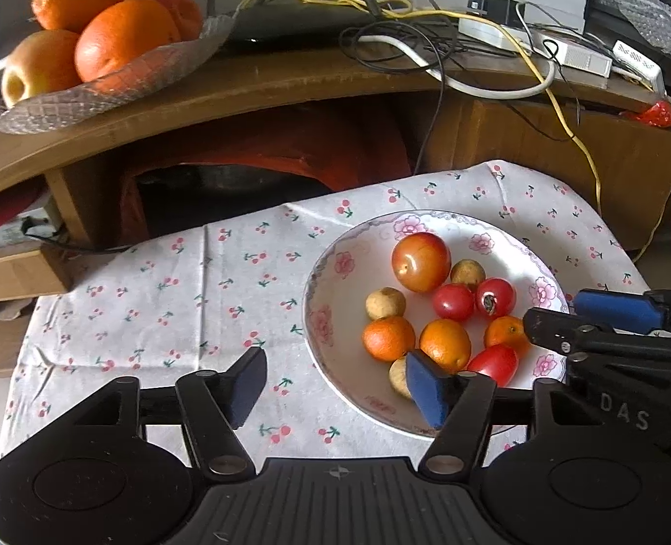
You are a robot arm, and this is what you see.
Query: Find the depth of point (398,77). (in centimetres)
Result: 26.8 centimetres
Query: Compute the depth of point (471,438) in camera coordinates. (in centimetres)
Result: 6.7 centimetres
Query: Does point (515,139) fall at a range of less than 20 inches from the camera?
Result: yes
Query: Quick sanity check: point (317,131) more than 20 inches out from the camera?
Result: no
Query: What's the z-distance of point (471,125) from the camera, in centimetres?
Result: 33.2 centimetres
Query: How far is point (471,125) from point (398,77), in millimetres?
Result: 107 millimetres
